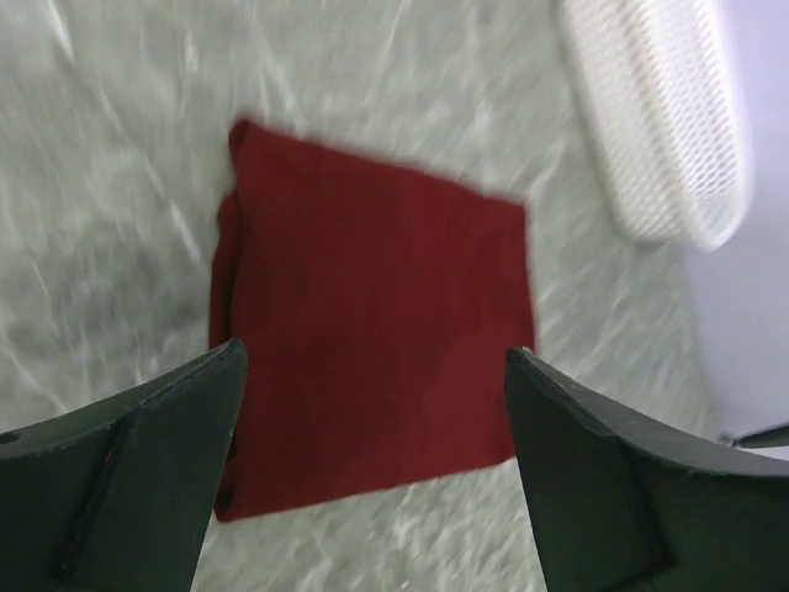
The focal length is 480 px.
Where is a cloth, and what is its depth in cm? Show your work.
Location: (371, 280)
Edge pixels: (365, 158), (377, 489)
Size in the image = √((377 − 365)² + (489 − 158)²) = 331 px
True size ≈ 21.7 cm
Distance = focal length × true size ÷ size in the image = 480 × 21.7 ÷ 331 = 31.5 cm
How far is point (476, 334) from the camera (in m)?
0.368
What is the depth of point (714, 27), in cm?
57.8
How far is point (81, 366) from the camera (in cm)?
22.0
